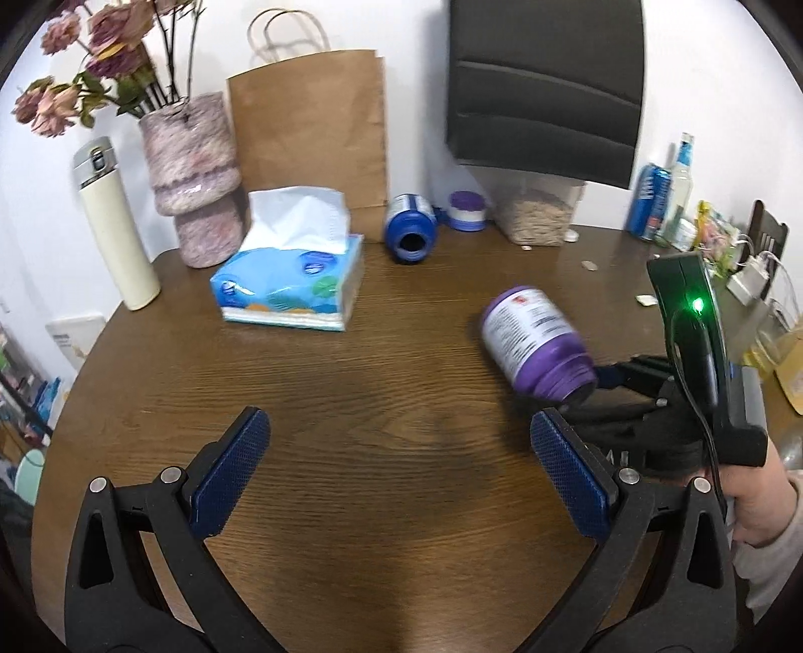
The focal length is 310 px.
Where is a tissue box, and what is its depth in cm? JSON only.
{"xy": [291, 287], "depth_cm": 25.3}
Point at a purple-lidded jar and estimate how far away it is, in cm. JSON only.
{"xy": [468, 210], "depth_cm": 43.0}
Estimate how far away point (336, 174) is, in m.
0.353
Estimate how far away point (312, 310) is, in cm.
26.5
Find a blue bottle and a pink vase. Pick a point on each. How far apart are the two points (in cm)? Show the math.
Blue bottle: pixel (409, 229), depth ≈ 33.6 cm
Pink vase: pixel (193, 176), depth ≈ 28.4 cm
Offset across the image ≈ 27.1 cm
Depth offset = 33.6 − 28.4 = 5.2 cm
Distance = √(offset across the image² + depth offset²) = √(27.1² + 5.2²) = 27.6 cm
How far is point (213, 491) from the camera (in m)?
0.064
